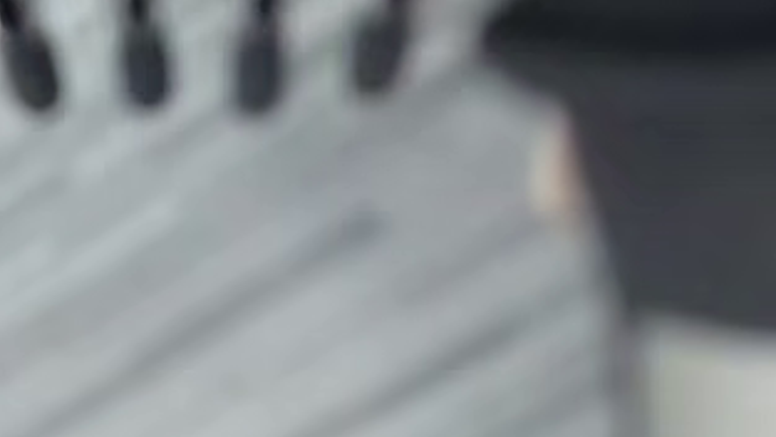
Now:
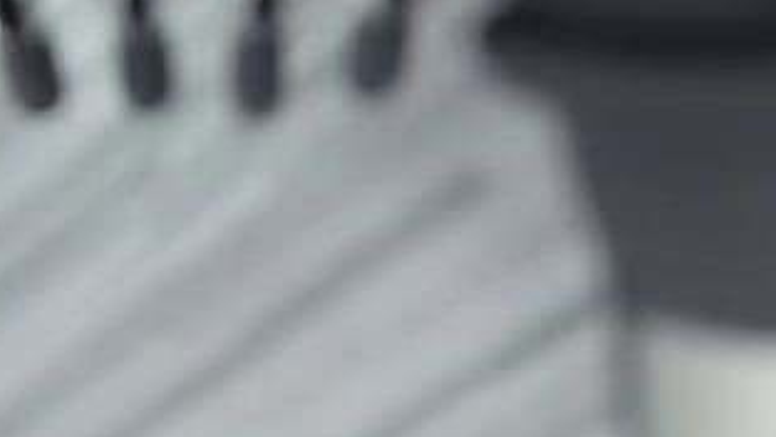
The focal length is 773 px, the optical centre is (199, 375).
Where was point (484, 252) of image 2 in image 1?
[375, 294]
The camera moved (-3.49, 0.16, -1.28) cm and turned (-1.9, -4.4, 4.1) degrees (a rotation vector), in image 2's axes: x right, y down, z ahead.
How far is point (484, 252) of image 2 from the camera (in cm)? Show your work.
Same point in image 1: (375, 294)
Lens distortion: small
Without the rotation = (375, 294) rotated by (1.9, 4.4, -4.1) degrees = (432, 251)
Shift in x = 432 − 484 = -52 px
Pixels from centre = 432 − 199 = 233 px
Depth = (focal length × move right − pixels from centre × move ahead) / shift = (773 × (-3.49) − 233 × (-1.28)) / (-52) = (-2697.77 − (-298.24)) / (-52) = -2399.53 / (-52) = 46.1 cm
